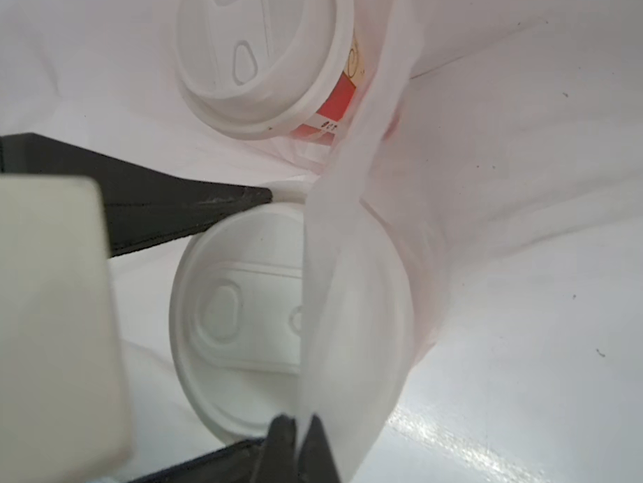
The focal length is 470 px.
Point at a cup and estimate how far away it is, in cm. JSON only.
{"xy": [269, 66], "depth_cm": 18.0}
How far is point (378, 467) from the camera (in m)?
0.333
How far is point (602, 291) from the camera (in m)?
0.283
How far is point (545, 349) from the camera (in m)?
0.294
